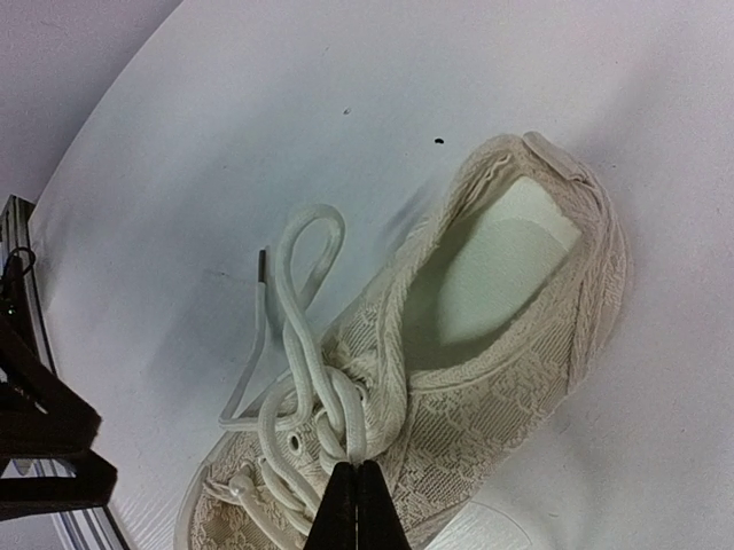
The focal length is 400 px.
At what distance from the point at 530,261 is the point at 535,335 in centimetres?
7.2

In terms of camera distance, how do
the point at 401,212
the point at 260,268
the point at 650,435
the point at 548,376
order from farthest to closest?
the point at 260,268, the point at 401,212, the point at 650,435, the point at 548,376

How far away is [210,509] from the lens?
139mm

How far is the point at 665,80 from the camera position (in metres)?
0.143

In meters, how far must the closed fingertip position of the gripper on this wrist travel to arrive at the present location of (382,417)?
0.016

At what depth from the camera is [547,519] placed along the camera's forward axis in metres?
0.129

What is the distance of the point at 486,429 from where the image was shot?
0.313 feet

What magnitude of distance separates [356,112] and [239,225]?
0.308 ft

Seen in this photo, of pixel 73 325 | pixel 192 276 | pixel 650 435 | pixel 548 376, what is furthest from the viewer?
pixel 73 325

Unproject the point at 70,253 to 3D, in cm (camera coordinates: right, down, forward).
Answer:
(-28.1, -2.1, 31.6)

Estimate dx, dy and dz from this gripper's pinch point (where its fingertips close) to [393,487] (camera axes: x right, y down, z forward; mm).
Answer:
(8, 10, 8)

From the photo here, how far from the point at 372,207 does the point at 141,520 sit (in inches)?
10.29

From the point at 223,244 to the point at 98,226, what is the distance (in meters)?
0.170

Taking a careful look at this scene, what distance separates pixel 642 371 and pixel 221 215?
23.8cm

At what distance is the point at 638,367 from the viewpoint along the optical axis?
13.0 centimetres

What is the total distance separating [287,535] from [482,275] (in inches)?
4.98

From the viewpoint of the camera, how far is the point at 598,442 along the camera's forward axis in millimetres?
130

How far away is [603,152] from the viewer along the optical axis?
0.499 ft

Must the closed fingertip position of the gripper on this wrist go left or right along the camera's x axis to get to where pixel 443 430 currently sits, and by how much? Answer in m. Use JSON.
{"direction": "right", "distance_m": 0.021}

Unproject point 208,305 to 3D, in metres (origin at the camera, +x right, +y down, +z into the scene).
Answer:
(-0.089, 0.018, 0.222)

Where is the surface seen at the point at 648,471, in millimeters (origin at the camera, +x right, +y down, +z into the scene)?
(118, 80, 117)

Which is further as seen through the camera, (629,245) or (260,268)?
(260,268)

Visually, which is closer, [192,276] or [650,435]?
[650,435]

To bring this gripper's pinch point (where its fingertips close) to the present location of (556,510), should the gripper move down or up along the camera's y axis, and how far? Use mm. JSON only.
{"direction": "down", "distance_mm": 46}

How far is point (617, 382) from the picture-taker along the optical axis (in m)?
0.132

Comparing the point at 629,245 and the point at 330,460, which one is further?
the point at 629,245

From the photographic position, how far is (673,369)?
0.402 ft
